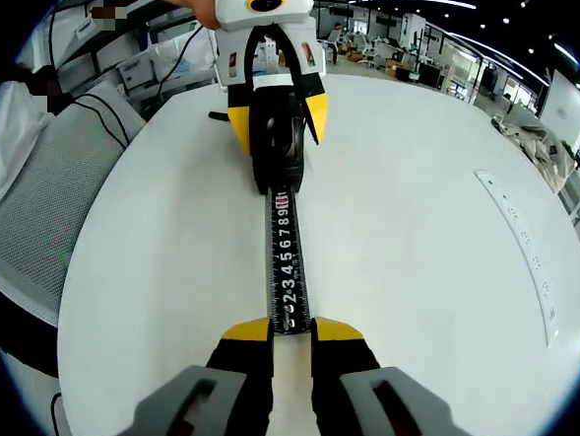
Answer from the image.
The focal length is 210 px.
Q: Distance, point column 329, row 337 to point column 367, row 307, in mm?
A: 59 millimeters
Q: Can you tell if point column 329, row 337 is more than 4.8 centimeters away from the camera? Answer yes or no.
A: yes
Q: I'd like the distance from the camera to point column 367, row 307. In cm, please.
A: 12.7 centimeters
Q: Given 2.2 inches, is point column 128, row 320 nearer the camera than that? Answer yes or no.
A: no
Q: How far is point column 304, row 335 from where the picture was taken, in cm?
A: 11.7 centimeters
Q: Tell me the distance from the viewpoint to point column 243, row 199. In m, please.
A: 0.189 meters
